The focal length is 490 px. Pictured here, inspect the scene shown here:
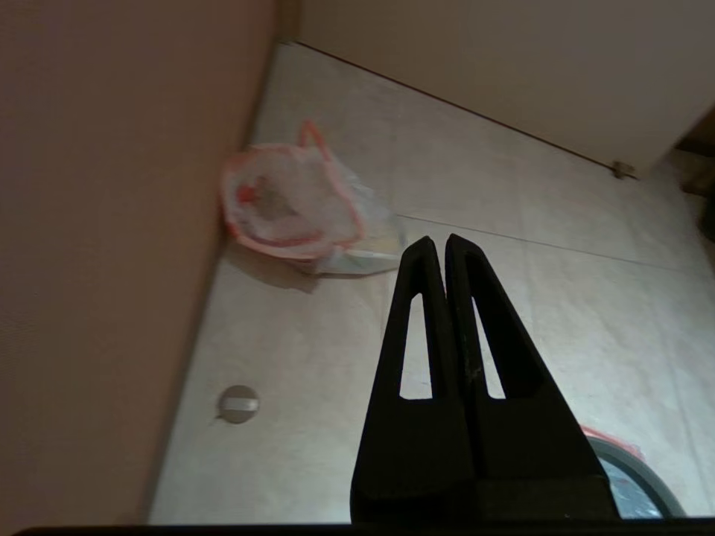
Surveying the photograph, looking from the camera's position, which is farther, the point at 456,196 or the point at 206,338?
the point at 456,196

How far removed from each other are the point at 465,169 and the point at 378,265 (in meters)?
0.397

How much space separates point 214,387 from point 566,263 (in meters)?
0.765

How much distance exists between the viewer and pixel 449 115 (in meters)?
1.242

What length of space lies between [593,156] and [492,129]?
282 mm

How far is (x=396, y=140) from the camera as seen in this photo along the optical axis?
1146 millimetres

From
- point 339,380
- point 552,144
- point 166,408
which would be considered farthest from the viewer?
point 552,144

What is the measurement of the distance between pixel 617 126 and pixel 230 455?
1130mm

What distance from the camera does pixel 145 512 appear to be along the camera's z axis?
2.041 feet

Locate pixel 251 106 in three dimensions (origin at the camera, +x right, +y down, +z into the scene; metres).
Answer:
(-0.212, -0.326, 0.992)

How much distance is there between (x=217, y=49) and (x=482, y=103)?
0.783 meters

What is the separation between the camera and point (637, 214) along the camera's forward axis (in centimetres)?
118.2

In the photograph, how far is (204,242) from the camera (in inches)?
29.03

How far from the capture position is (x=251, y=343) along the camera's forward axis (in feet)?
2.628

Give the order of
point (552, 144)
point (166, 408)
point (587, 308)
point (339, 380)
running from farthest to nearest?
point (552, 144)
point (587, 308)
point (339, 380)
point (166, 408)

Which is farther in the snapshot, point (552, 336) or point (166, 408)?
point (552, 336)

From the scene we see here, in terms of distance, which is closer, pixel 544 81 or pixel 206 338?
pixel 206 338

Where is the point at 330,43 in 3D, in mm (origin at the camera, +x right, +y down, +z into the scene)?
(-67, -565, 1226)

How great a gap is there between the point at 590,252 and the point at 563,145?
0.338 meters

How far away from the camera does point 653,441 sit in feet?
2.789

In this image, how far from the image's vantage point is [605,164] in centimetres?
125.2

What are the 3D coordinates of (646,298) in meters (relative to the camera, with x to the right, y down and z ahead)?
(0.648, 0.069, 1.032)

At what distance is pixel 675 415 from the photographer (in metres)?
0.886
